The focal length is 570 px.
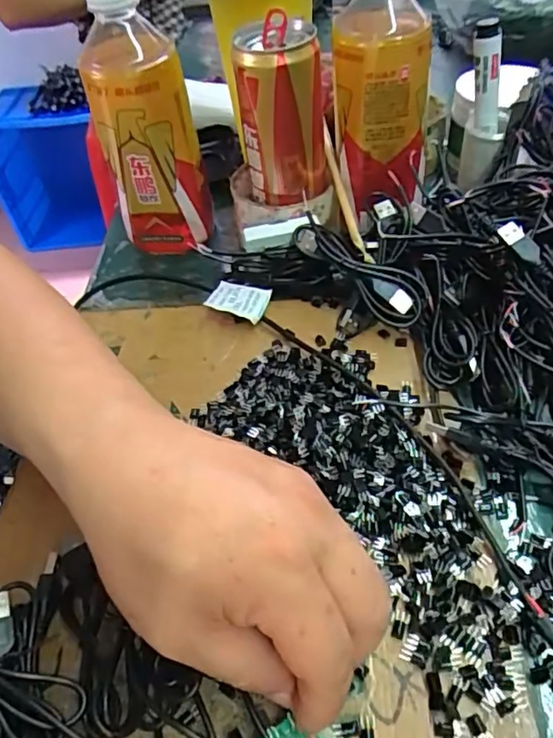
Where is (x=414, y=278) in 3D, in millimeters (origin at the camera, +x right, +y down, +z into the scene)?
(89, -56, 362)

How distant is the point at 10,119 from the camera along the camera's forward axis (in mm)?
1655

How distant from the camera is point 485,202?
40.1 cm

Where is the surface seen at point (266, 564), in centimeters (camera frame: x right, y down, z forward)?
(-0.3, 6.2, 17.6)

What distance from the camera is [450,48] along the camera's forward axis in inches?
28.18

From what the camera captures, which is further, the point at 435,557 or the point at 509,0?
the point at 509,0

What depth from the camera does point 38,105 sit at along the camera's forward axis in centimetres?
162.7

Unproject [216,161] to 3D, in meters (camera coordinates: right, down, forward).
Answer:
(-0.055, -0.192, 0.541)

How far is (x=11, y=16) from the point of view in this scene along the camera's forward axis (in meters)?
1.110

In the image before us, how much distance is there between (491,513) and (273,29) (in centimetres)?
32.3

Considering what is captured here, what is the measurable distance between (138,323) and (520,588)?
0.979 ft

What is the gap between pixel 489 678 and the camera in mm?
227

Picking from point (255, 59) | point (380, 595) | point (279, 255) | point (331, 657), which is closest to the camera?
point (331, 657)

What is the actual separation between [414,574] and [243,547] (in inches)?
4.69

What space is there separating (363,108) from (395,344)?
0.533ft

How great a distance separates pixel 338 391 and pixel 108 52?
295mm

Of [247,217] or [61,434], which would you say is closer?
[61,434]

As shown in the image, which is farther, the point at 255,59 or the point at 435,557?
the point at 255,59

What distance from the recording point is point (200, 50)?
2.807 ft

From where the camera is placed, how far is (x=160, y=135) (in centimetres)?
40.3

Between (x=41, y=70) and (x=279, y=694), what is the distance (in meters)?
1.786

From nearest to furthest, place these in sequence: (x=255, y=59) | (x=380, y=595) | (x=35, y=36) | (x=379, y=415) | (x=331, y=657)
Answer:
(x=331, y=657)
(x=380, y=595)
(x=379, y=415)
(x=255, y=59)
(x=35, y=36)

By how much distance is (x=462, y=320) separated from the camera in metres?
0.342
